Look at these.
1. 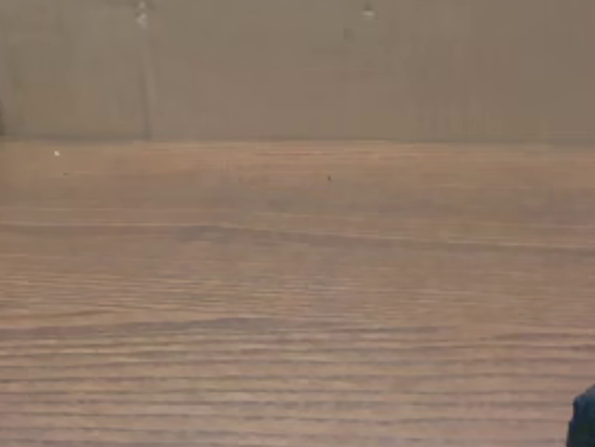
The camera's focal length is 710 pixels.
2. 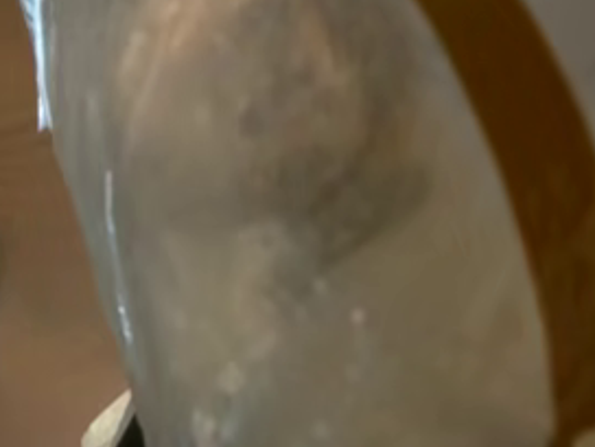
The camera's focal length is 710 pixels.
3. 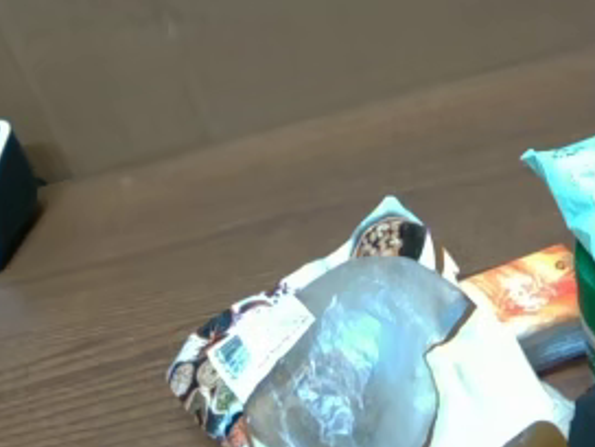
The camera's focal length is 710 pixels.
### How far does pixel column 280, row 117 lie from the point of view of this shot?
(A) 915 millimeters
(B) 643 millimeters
B

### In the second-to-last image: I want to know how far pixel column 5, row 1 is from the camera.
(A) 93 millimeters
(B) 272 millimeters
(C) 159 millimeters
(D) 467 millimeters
D

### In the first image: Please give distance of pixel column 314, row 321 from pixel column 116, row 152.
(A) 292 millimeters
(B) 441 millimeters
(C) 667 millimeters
A

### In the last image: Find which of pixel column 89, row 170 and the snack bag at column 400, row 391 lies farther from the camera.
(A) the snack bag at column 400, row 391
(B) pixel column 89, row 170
B

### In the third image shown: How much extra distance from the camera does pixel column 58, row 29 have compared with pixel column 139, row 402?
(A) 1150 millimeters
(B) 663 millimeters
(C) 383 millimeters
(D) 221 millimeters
D

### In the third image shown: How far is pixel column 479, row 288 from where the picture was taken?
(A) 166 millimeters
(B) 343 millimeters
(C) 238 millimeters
B

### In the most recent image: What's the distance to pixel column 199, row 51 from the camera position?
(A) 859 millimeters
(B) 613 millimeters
B

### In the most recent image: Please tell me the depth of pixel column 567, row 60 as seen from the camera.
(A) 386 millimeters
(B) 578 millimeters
B

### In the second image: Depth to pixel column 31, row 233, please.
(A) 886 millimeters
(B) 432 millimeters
B

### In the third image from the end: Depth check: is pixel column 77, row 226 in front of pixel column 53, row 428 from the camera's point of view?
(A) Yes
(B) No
B

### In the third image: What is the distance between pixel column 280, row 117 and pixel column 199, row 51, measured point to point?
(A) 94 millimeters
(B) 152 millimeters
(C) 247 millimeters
A

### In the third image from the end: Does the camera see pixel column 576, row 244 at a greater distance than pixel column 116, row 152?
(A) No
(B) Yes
A

